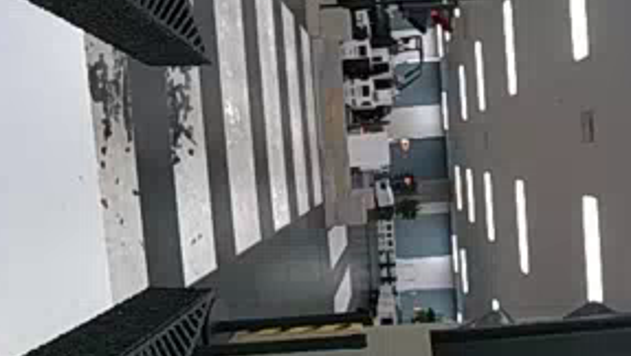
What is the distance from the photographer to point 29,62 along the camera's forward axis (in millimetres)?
523

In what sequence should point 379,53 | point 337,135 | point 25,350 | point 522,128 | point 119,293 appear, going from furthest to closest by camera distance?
1. point 379,53
2. point 337,135
3. point 522,128
4. point 119,293
5. point 25,350

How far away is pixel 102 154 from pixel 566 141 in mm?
3944

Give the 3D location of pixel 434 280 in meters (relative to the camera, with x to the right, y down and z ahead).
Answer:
(3.538, 3.037, 13.873)

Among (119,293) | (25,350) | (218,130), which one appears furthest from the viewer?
(218,130)

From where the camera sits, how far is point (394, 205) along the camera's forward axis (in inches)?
545.23

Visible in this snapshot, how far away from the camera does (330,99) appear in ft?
23.830

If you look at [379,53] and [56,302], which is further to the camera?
[379,53]

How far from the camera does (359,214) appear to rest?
6772mm

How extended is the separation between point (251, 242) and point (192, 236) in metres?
0.952

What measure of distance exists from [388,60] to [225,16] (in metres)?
6.859

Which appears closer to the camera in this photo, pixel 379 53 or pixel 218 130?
pixel 218 130

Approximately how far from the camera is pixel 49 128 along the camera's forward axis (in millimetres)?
543

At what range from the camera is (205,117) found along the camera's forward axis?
2.862 m

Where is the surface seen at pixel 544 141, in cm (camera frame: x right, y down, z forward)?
(248.9, -39.6, 492.4)

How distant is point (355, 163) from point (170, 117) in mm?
6654

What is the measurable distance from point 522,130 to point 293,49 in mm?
3005

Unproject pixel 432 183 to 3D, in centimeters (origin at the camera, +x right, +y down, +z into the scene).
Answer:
(340.4, 15.8, 1360.0)

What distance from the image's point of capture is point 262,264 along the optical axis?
372.0cm

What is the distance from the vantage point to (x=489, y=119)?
25.488 ft

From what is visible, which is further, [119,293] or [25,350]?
[119,293]

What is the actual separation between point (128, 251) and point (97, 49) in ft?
2.618

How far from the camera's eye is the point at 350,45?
9005mm
